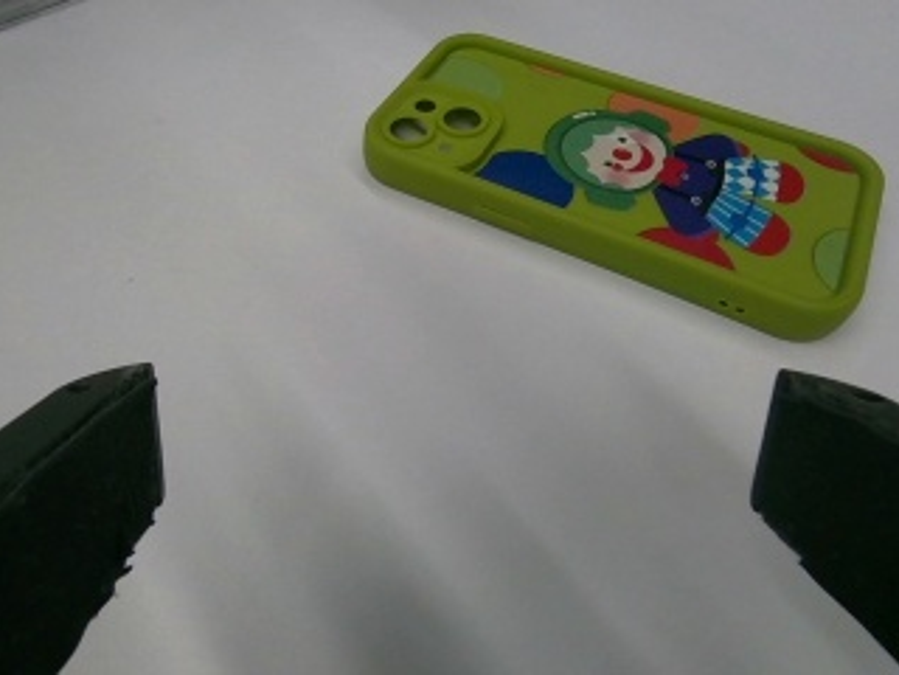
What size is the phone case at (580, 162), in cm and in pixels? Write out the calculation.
Real size ≈ 15.0 cm
Opposite edges: (388, 98), (867, 258)
Size in pixels = sqrt((867 - 388)^2 + (258 - 98)^2) = 505 px
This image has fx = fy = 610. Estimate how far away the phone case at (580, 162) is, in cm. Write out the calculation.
Depth = focal length * real size / size in pixels = 610 * 15.0 / 505 = 18.1 cm
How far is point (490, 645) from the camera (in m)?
0.128
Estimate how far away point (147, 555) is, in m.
0.139
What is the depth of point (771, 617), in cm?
12.9
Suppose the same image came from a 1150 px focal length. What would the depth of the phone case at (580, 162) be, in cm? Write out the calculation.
Depth = focal length * real size / size in pixels = 1150 * 15.0 / 505 = 34.2 cm
